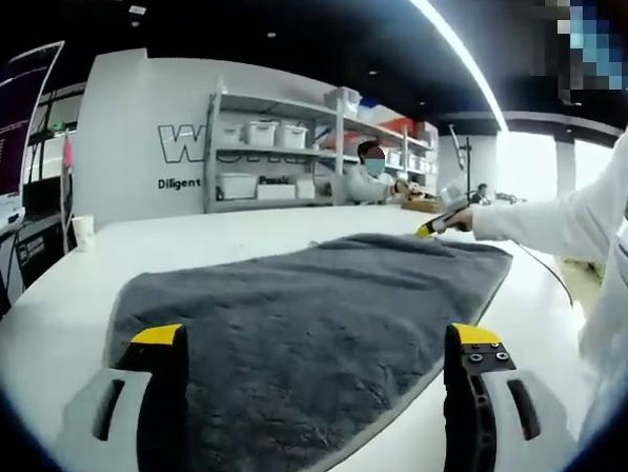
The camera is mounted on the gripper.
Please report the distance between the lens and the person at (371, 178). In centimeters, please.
186
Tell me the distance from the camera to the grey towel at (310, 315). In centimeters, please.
22
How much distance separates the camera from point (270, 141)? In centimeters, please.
211
